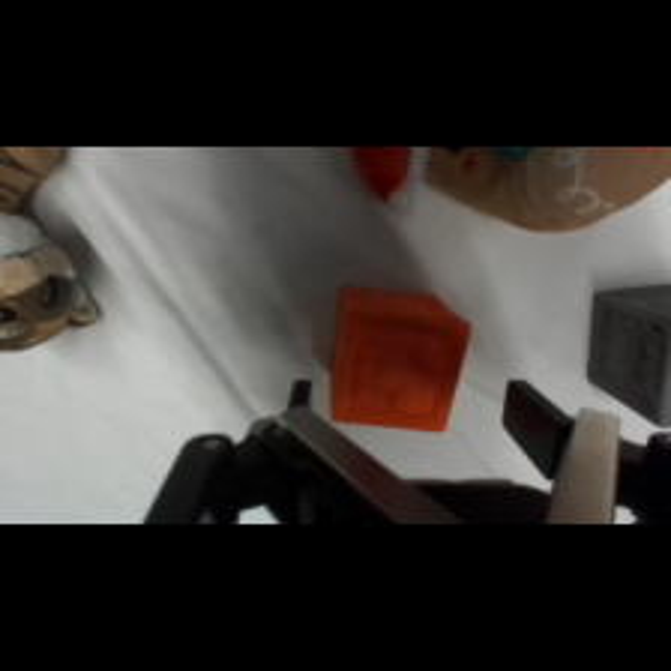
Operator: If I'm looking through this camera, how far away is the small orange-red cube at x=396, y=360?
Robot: 16.3 cm
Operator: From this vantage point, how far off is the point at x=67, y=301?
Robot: 16.8 cm
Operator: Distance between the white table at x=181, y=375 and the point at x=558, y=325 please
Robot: 22.4 cm
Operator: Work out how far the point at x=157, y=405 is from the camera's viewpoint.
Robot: 22.2 cm
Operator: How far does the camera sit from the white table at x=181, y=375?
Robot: 21.7 cm
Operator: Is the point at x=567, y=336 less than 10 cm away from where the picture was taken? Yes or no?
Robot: no
